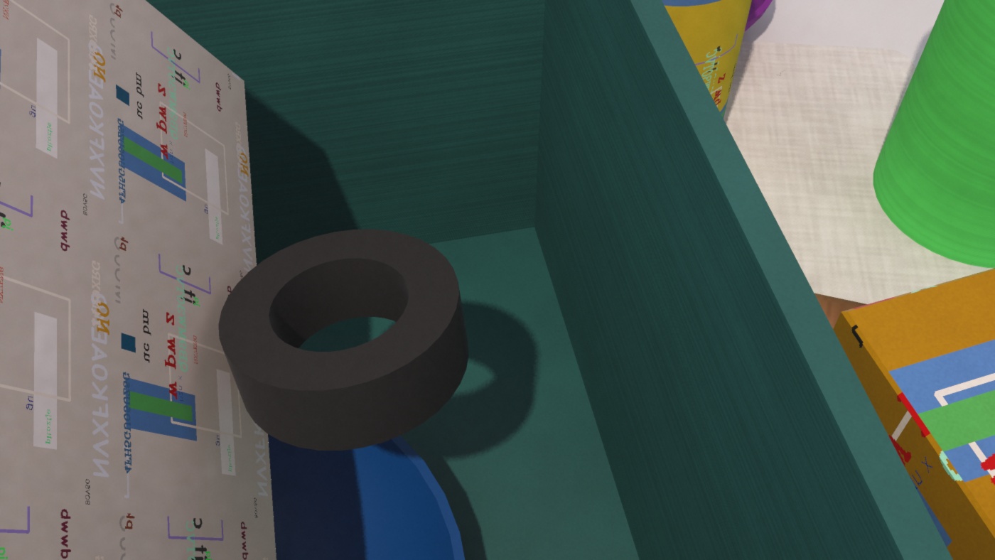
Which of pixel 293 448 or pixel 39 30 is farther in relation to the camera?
pixel 293 448

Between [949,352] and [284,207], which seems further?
[284,207]

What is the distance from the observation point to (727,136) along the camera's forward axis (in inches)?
8.17

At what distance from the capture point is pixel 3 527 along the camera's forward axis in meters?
0.158

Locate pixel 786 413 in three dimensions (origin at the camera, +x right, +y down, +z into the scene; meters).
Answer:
(0.054, 0.025, 0.185)

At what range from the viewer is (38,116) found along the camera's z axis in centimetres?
18.9

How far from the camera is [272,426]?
8.57 inches

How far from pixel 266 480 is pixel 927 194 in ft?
0.949

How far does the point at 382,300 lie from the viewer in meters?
0.244

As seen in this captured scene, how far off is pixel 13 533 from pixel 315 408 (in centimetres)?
6.4

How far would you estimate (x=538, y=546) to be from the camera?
327 mm

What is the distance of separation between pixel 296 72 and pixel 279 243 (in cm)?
8.5

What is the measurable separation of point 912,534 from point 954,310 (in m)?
0.070

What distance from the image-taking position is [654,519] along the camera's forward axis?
0.972ft

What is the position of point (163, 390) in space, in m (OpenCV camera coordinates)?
(-0.070, 0.023, 0.207)

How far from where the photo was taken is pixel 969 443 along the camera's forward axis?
7.36 inches

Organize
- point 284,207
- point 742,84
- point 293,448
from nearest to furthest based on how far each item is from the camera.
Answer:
point 293,448
point 284,207
point 742,84

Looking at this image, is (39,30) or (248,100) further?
(248,100)

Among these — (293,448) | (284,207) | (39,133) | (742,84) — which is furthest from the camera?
(742,84)

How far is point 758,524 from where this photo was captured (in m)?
0.209

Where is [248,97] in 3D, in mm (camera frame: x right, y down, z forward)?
(-83, -61, 331)

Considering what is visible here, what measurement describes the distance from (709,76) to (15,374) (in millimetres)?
287

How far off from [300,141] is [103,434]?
183mm
